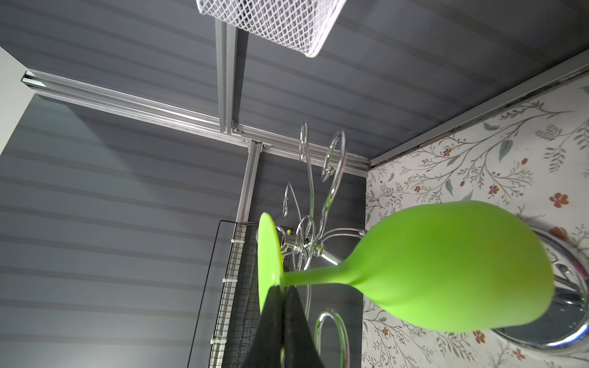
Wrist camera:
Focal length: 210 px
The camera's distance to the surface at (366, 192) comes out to 0.648 m.
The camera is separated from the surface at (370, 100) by 0.432 m.
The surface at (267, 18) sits 0.173 m from the camera.
